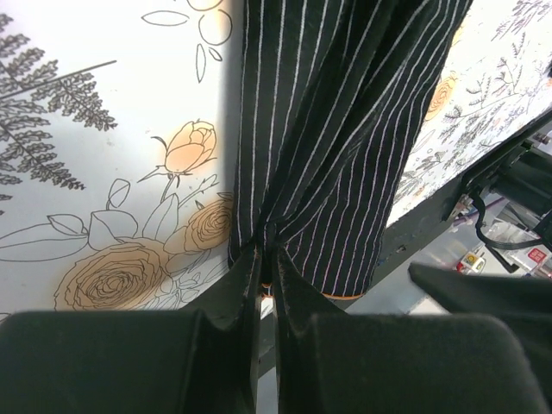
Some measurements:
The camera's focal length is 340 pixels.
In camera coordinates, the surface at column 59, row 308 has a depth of 11.1 cm.
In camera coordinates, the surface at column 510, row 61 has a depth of 22.1 cm.
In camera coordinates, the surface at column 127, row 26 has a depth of 7.4 cm.
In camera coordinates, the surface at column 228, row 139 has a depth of 11.2 cm.
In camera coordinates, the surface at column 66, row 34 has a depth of 6.8 cm.
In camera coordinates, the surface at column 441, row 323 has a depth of 3.3 cm.
